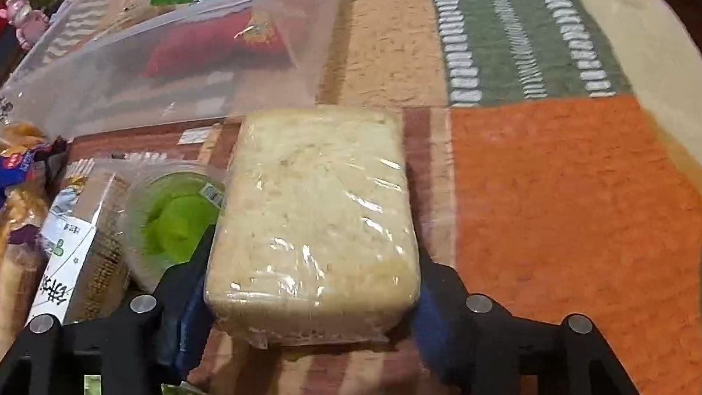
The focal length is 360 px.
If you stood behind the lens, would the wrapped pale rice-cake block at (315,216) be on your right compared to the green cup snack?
yes
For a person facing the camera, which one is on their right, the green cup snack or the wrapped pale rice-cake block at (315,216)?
the green cup snack
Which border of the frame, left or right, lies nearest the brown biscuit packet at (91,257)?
left
